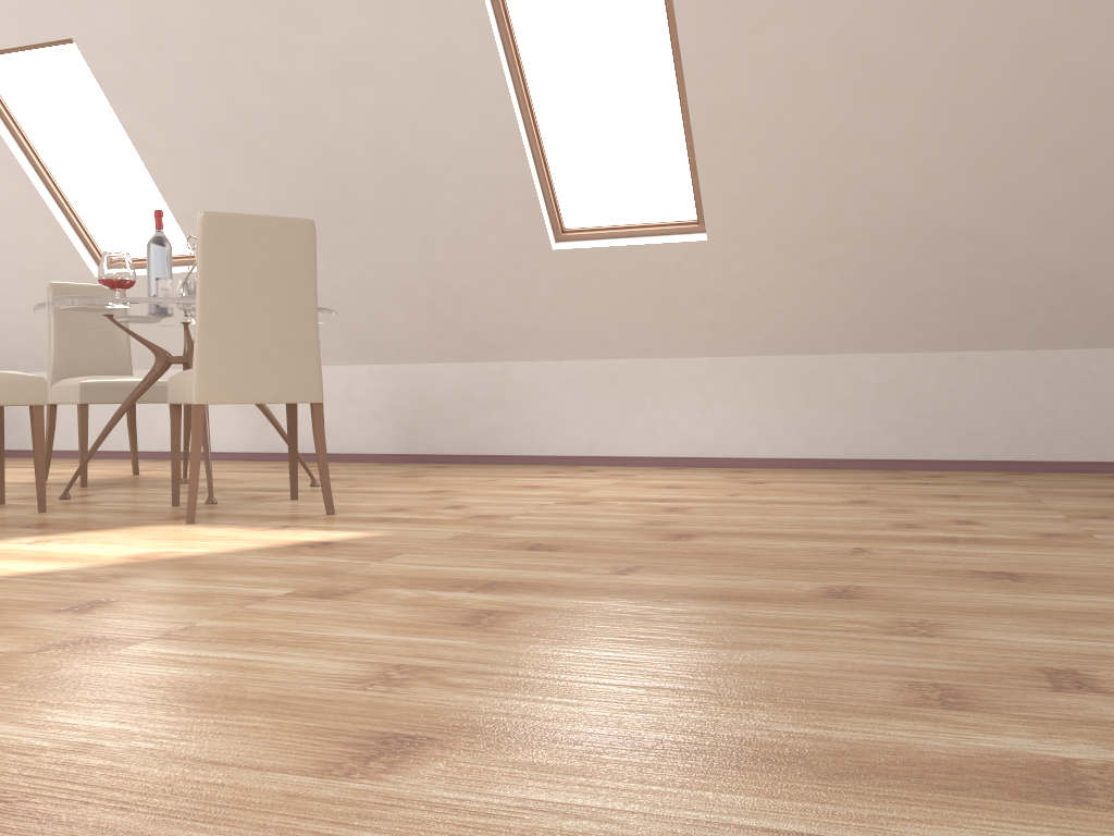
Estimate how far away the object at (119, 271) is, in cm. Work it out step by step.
Endpoints: (118, 251), (118, 297)
Real size ≈ 17.3 cm
Size in the image = 297 - 251 = 46 px
Focal length ≈ 960 px
Distance from the camera = focal length · real size / size in the image = 960 · 17.3 / 46 = 361.0 cm
